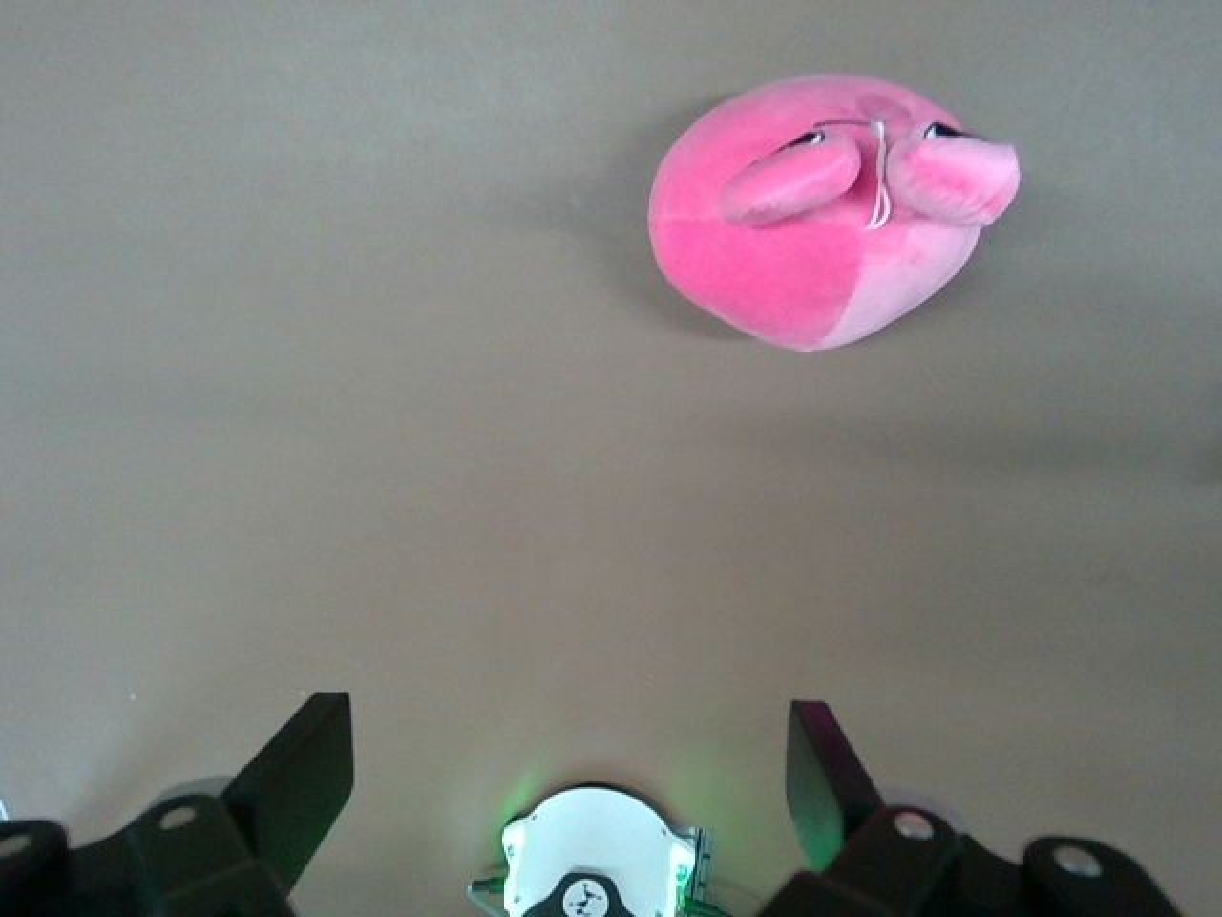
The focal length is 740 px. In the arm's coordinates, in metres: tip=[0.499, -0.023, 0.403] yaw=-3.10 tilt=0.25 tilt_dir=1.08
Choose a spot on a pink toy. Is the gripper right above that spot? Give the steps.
Pink toy: at (802, 251)
Going straight down, the gripper lands at: (669, 394)
Offset right in the image ≈ 0.072 m
Offset up in the image ≈ 0.099 m
Image right, in the arm's axes = (cos(yaw), sin(yaw)) = (cos(-3.10), sin(-3.10)) = (-0.999, -0.042)
Image up, in the arm's axes = (-sin(yaw), cos(yaw)) = (0.042, -0.999)
Move = offset right · image right + offset up · image up = 0.072 · (-0.999, -0.042) + 0.099 · (0.042, -0.999) = (-0.068, -0.102) m
Goal = tip + move = (0.499, -0.023) + (-0.068, -0.102) = (0.431, -0.125) m
Length of the move = √((-0.068)² + (-0.102)²) = 0.123 m
Lined up (within 0.02 m)? 0.123 ≥ 0.02, so no
